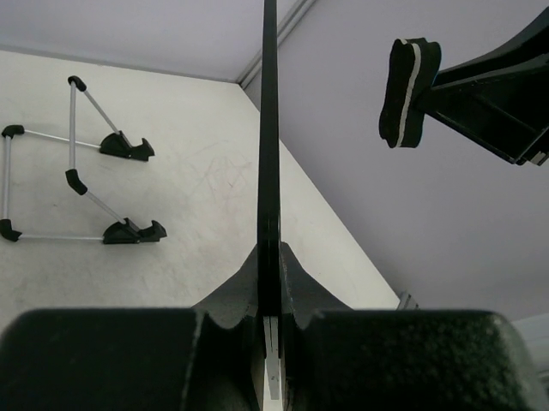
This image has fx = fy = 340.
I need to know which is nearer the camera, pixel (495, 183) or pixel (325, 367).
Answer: pixel (325, 367)
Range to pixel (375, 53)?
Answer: around 0.783m
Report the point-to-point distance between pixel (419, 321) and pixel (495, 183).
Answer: around 0.816m
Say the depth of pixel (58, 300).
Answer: around 0.331m
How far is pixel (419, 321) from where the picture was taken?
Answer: around 0.033m
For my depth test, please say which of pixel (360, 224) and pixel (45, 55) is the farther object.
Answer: pixel (360, 224)
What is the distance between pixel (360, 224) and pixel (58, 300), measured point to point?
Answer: around 0.701m
